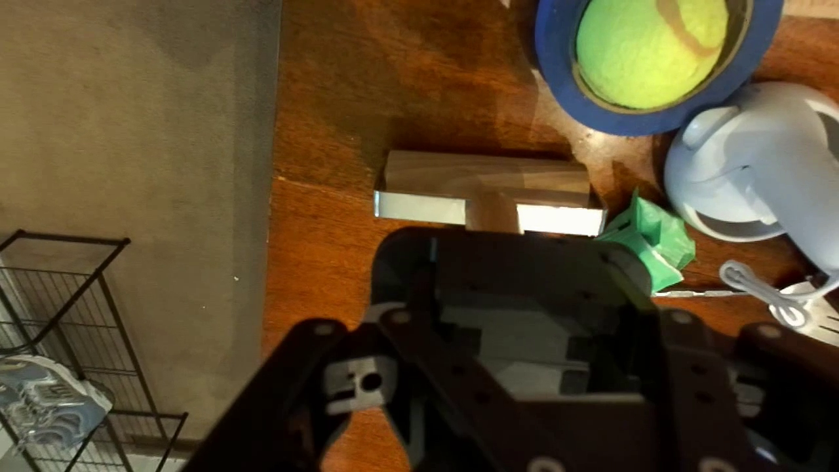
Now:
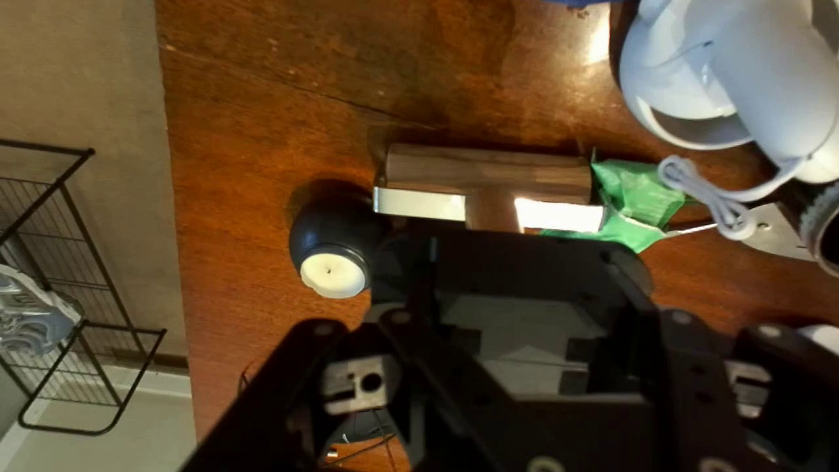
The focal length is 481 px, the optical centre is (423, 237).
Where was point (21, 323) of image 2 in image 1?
[56, 415]
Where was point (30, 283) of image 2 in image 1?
[66, 373]
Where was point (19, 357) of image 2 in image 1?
[45, 450]
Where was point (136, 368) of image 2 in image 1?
[156, 456]
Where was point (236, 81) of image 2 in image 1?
[333, 201]
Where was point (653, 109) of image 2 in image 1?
[697, 212]
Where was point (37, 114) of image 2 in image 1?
[79, 209]
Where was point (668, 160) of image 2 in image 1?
[728, 265]
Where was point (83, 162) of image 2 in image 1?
[119, 252]
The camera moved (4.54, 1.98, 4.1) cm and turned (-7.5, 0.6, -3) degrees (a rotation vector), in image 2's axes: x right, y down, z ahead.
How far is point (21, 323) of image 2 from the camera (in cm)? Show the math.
Same point in image 1: (56, 415)
Lens distortion: small
With the camera's turn undone = (56, 415) rotated by (7.5, -0.6, 3) degrees = (54, 329)
Shift in x = 54 - 21 = 33 px
Pixels from centre = 54 - 423 = -369 px
Depth = (focal length * move right - pixels from centre * move ahead) / shift = (481 * 4.54 - (-369) * 4.1) / 33 = (2183.74 - (-1512.9)) / 33 = 3696.64 / 33 = 112.0 cm
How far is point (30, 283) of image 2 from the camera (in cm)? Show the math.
Same point in image 1: (66, 373)
Lens distortion: small
With the camera's turn undone = (66, 373) rotated by (7.5, -0.6, 3) degrees = (62, 289)
Shift in x = 62 - 30 = 32 px
Pixels from centre = 62 - 423 = -361 px
Depth = (focal length * move right - pixels from centre * move ahead) / shift = (481 * 4.54 - (-361) * 4.1) / 32 = (2183.74 - (-1480.1)) / 32 = 3663.84 / 32 = 114.5 cm
